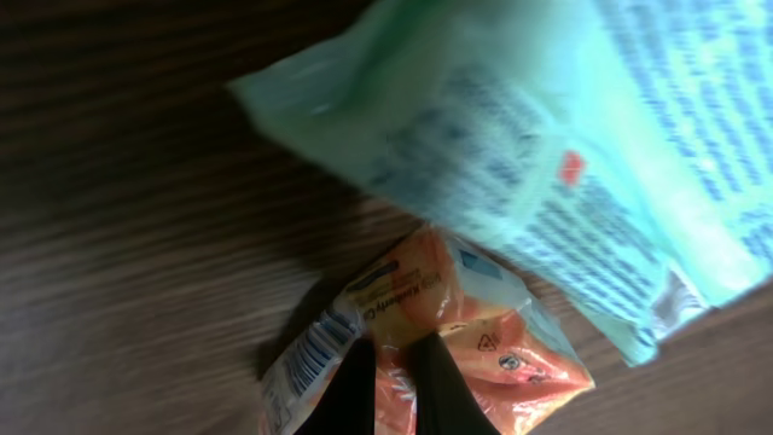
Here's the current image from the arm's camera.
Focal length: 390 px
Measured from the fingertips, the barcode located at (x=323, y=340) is 0.6 in away.
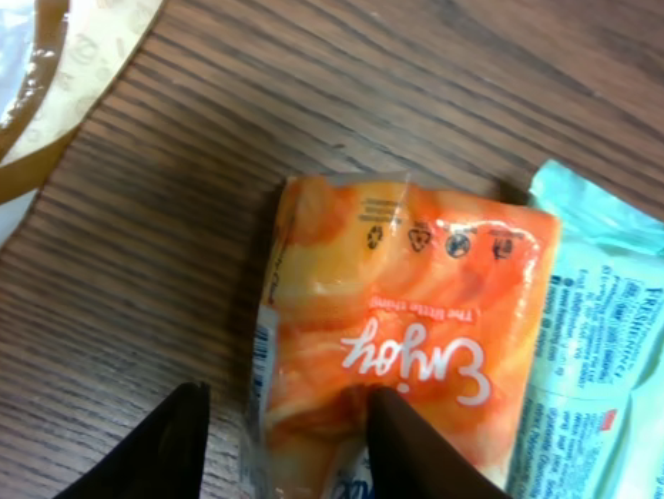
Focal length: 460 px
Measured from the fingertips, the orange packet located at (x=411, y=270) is 1.5 in away.
